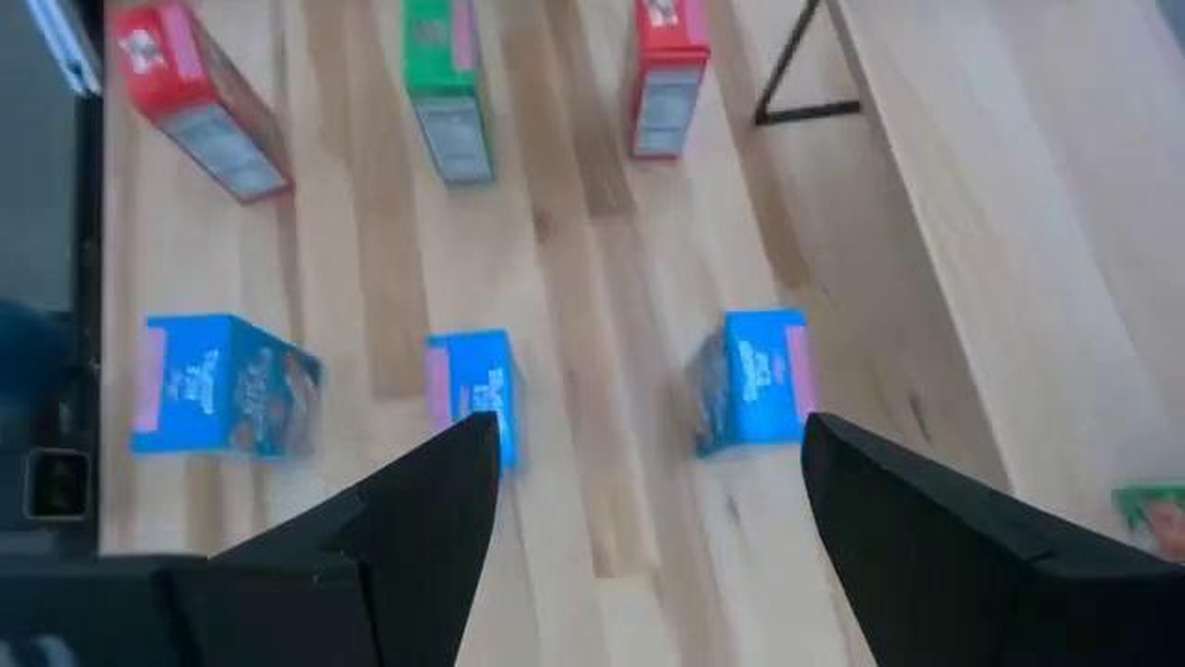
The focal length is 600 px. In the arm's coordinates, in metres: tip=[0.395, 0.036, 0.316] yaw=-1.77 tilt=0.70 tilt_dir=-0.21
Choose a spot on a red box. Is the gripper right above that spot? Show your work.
Red box: at (673, 52)
Going straight down, the gripper lands at: (612, 522)
Offset right in the image ≈ 0.035 m
Offset up in the image ≈ 0.274 m
Image right, in the arm's axes = (cos(yaw), sin(yaw)) = (cos(-1.77), sin(-1.77)) = (-0.198, -0.980)
Image up, in the arm's axes = (-sin(yaw), cos(yaw)) = (0.980, -0.198)
Move = offset right · image right + offset up · image up = 0.035 · (-0.198, -0.980) + 0.274 · (0.980, -0.198) = (0.262, -0.089) m
New position = tip + move = (0.395, 0.036) + (0.262, -0.089) = (0.657, -0.053) m
Length of the move = √(0.262² + (-0.089)²) = 0.277 m
Lined up (within 0.02 m)? 0.277 ≥ 0.02, so no
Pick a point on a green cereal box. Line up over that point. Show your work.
Green cereal box: at (1150, 503)
Going straight down, the gripper lands at: (612, 522)
Offset right in the image ≈ 0.239 m
Offset up in the image ≈ 0.001 m
Image right, in the arm's axes = (cos(yaw), sin(yaw)) = (cos(-1.77), sin(-1.77)) = (-0.198, -0.980)
Image up, in the arm's axes = (-sin(yaw), cos(yaw)) = (0.980, -0.198)
Move = offset right · image right + offset up · image up = 0.239 · (-0.198, -0.980) + 0.001 · (0.980, -0.198) = (-0.046, -0.234) m
New position = tip + move = (0.395, 0.036) + (-0.046, -0.234) = (0.349, -0.198) m
Length of the move = √((-0.046)² + (-0.234)²) = 0.238 m
Lined up to begin with (within 0.02 m)? 0.238 ≥ 0.02, so no
